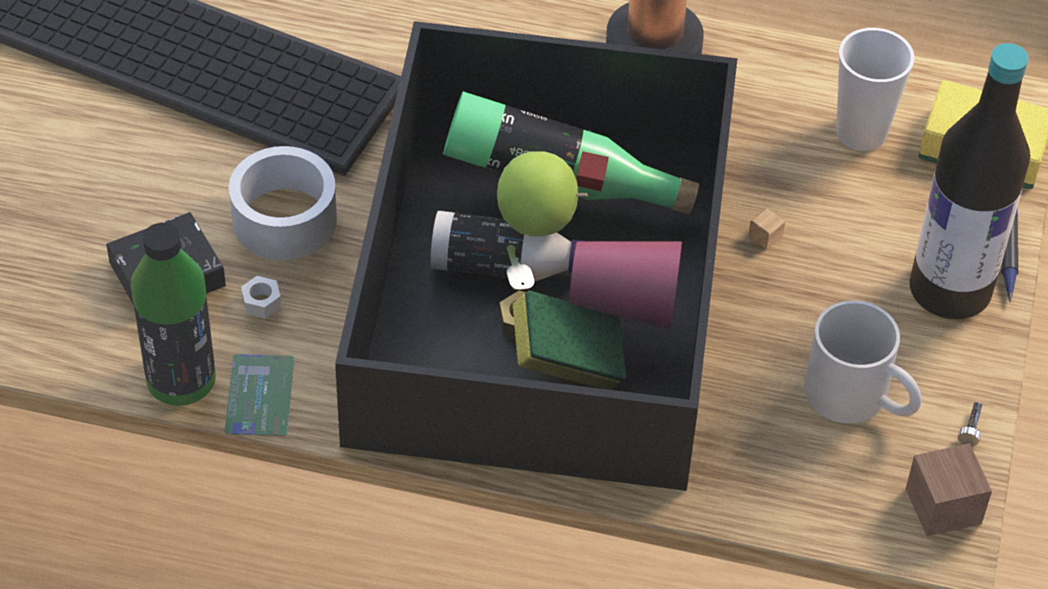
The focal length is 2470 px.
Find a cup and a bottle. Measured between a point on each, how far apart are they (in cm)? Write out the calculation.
Cup: pixel (870, 85), depth ≈ 227.1 cm
Bottle: pixel (525, 132), depth ≈ 222.5 cm
Offset across the image ≈ 32.1 cm
Depth offset = 227.1 - 222.5 = 4.6 cm
Distance = √(offset across the image² + depth offset²) = √(32.1² + 4.6²) = 32.4 cm
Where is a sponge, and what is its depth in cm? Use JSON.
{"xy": [568, 341], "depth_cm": 213.1}
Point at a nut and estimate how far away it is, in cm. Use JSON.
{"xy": [261, 289], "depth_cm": 222.3}
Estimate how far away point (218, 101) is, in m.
2.351
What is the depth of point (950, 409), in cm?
216.8
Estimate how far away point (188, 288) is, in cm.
204.5
